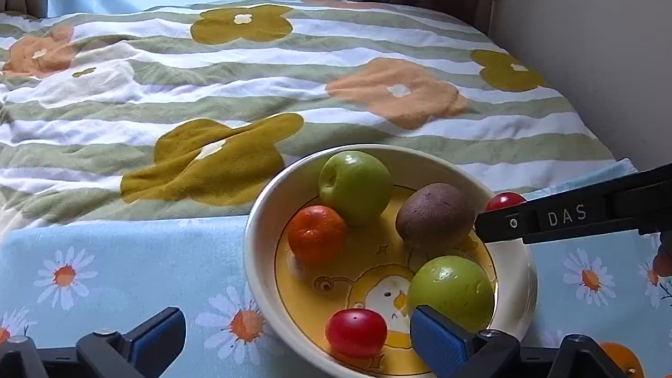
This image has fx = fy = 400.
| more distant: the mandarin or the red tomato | the mandarin |
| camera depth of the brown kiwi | 26.3 centimetres |
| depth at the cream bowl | 24.5 centimetres |
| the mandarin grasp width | 3.9 centimetres |
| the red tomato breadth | 3.5 centimetres |
